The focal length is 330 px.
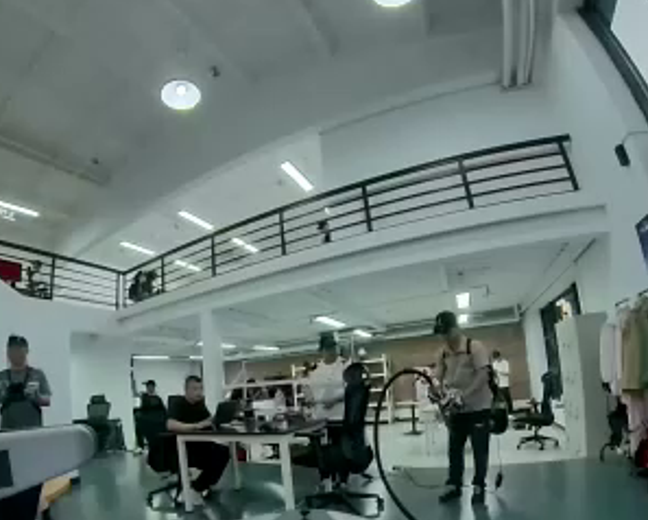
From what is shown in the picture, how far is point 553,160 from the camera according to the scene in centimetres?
349.5

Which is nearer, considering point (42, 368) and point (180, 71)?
point (42, 368)

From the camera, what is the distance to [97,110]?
4.722 meters

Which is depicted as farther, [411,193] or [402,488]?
[411,193]

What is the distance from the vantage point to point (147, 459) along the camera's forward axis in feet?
8.219

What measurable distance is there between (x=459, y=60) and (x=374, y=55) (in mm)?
1167

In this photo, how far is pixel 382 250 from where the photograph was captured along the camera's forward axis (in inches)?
149.25

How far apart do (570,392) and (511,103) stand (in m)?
3.625

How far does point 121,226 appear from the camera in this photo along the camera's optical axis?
21.186 ft

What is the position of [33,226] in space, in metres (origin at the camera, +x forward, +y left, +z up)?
(6.707, 7.043, 1.259)

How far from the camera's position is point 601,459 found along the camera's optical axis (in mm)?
2203

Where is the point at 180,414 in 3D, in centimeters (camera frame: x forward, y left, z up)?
(255.5, 130.6, -132.2)

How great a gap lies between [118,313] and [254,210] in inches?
150.51

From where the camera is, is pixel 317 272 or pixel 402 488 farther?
pixel 317 272

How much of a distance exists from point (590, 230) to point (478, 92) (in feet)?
7.548

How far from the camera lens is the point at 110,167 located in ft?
19.429

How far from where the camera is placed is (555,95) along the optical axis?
341.6cm

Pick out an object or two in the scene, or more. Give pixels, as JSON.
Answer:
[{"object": "hose", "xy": [376, 435]}]
